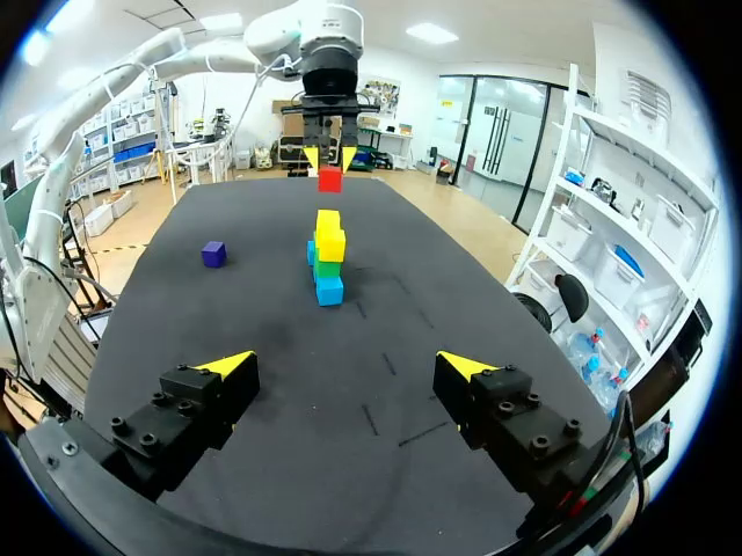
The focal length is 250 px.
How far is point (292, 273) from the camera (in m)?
0.368
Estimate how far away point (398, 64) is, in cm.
331.0
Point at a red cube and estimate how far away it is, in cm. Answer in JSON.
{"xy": [331, 174], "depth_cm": 29.9}
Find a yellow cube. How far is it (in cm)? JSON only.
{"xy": [331, 240], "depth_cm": 28.9}
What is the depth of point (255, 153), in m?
3.499
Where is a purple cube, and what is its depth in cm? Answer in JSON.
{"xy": [215, 251], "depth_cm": 33.7}
